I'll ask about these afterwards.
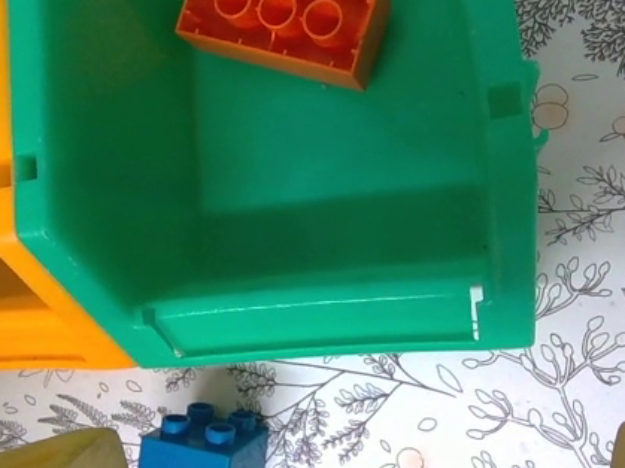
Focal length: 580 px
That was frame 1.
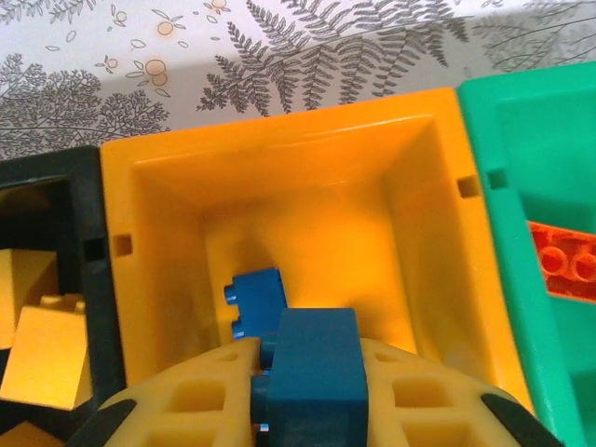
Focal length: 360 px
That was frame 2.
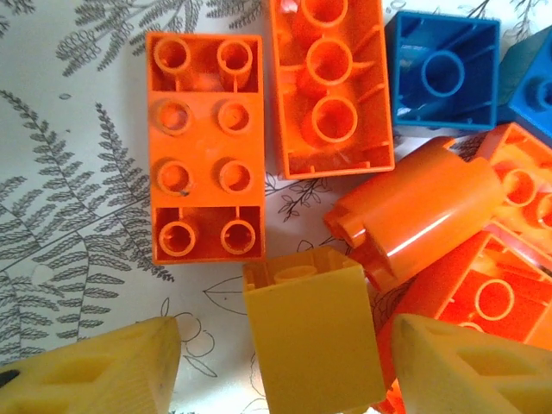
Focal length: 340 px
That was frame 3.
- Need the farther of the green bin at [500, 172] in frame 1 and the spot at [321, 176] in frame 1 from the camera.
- The spot at [321, 176] in frame 1.
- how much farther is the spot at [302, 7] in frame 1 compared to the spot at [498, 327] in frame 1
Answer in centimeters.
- 3.8 centimeters.
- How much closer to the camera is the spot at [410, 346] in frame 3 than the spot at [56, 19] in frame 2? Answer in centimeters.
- 12.5 centimeters.
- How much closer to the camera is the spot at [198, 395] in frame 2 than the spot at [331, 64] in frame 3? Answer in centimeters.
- 2.8 centimeters.
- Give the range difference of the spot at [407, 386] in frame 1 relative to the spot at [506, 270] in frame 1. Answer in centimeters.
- 6.3 centimeters.
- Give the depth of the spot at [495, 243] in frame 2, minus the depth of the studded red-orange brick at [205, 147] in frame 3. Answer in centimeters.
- 2.3 centimeters.
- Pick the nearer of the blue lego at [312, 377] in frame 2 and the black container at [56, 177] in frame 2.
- The blue lego.
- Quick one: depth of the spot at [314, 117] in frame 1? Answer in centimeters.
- 20.4 centimeters.
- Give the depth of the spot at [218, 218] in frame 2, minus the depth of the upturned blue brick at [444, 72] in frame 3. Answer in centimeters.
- 8.6 centimeters.
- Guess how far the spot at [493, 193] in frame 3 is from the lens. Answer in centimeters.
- 9.2 centimeters.
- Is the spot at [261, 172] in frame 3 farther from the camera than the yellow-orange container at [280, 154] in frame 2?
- No.
